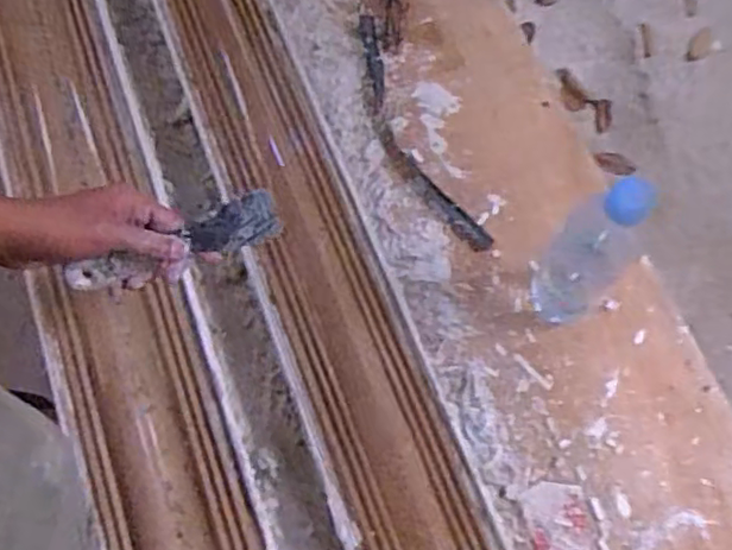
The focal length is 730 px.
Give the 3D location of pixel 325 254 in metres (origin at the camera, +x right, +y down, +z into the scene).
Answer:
(-0.041, -0.020, 0.730)

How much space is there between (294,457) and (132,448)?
149mm

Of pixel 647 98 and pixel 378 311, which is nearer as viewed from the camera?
pixel 378 311

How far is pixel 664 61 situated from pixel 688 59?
0.070m

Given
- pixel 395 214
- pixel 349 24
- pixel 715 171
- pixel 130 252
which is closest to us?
pixel 130 252

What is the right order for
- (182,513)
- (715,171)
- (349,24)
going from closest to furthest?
(182,513) → (349,24) → (715,171)

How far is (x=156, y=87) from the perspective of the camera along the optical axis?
2.802ft

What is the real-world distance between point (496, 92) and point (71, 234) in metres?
0.528

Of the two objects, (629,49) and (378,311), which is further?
(629,49)

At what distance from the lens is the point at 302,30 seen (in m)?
0.874

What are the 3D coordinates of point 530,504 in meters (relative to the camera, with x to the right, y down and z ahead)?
(0.155, 0.216, 0.683)

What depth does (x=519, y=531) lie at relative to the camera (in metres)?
0.672

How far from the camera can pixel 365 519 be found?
64.4 centimetres

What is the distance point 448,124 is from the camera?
2.738 ft

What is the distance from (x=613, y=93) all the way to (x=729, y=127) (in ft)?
0.951

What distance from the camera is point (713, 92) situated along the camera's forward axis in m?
1.832

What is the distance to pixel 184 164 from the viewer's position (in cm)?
81.3

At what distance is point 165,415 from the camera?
0.671m

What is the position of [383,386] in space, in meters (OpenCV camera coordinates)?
(0.016, 0.106, 0.688)

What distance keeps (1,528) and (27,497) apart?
0.036 metres

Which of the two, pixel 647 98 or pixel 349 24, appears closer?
pixel 349 24

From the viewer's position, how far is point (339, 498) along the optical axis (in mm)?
652

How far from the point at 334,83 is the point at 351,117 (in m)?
0.048
